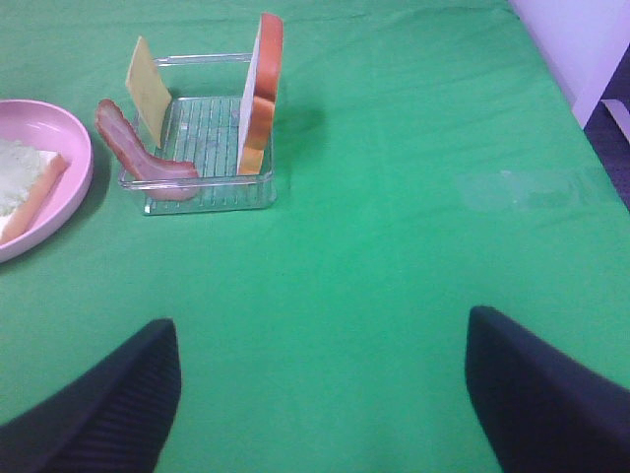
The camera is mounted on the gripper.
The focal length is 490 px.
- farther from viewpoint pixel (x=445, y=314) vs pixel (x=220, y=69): Pixel (x=220, y=69)
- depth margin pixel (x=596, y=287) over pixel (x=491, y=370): 297 mm
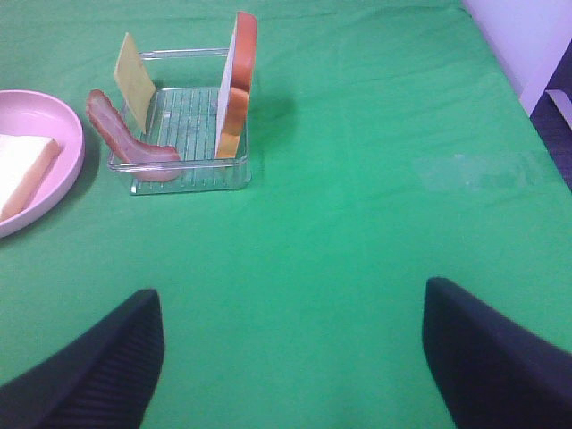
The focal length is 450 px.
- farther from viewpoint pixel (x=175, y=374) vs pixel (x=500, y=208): Pixel (x=500, y=208)
